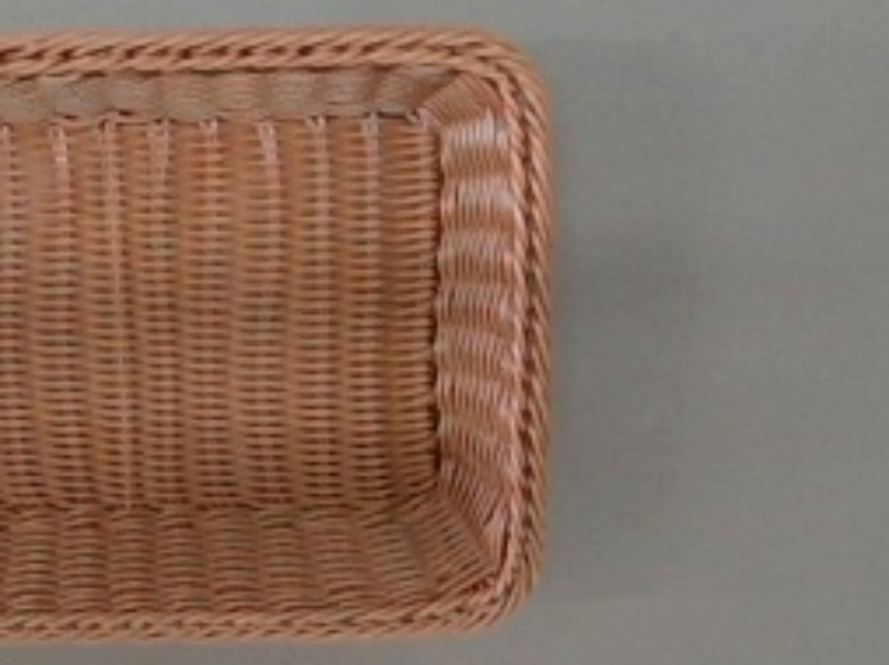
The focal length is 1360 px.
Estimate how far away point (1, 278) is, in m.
0.58
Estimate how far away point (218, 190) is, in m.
0.57
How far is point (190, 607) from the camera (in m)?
0.55
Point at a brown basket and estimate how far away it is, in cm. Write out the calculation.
Position in the image: (71, 334)
Opposite edges: (90, 35), (102, 637)
Apparent span = sqrt((102 - 90)^2 + (637 - 35)^2) = 602 px
Real span: about 23.8 cm
Distance = focal length * real span / apparent span = 1360 * 23.8 / 602 = 53.8 cm
